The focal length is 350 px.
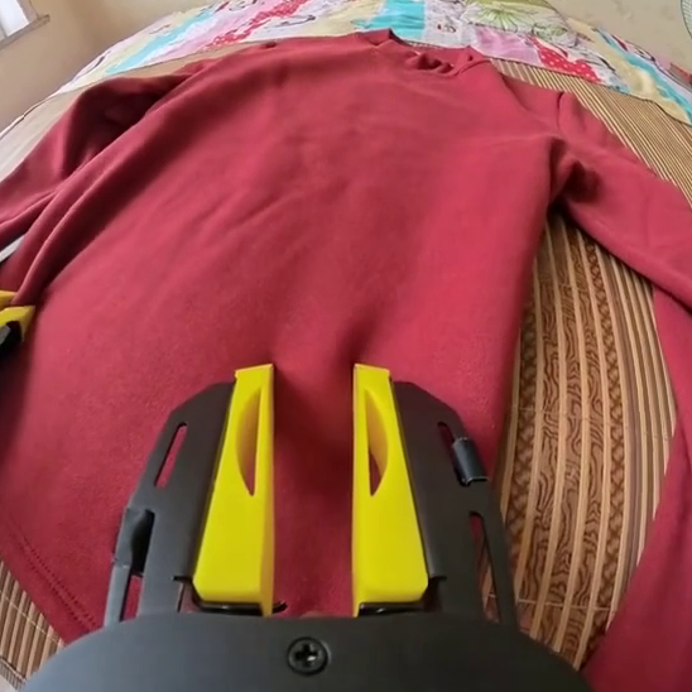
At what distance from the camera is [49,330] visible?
0.164 meters

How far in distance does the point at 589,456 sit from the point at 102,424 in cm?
22.0

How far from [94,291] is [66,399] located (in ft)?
0.224

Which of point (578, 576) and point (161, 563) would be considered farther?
point (578, 576)

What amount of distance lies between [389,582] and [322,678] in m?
0.024

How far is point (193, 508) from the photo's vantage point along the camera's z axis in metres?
0.067

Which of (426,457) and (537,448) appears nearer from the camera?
(426,457)

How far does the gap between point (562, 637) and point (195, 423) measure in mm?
159

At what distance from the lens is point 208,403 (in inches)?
3.81

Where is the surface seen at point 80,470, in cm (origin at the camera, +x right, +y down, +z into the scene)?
(-11.7, 5.3, 12.2)

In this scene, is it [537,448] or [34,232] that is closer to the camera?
[537,448]

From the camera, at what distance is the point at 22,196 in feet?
0.751

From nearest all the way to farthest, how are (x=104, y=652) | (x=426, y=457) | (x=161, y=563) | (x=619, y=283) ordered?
(x=104, y=652)
(x=161, y=563)
(x=426, y=457)
(x=619, y=283)

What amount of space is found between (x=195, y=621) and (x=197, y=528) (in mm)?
24

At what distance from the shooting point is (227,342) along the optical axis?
0.492 ft

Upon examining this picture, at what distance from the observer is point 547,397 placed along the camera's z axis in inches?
5.94

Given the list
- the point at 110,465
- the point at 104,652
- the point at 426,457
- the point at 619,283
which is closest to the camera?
the point at 104,652

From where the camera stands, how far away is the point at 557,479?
131 millimetres

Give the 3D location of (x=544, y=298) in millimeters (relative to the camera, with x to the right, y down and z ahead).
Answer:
(110, -28, 180)

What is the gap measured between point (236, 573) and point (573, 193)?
279mm

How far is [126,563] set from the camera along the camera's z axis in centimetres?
5.5

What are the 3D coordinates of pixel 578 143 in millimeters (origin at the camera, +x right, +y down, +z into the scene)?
(193, -169, 234)

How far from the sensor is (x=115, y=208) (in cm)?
20.6
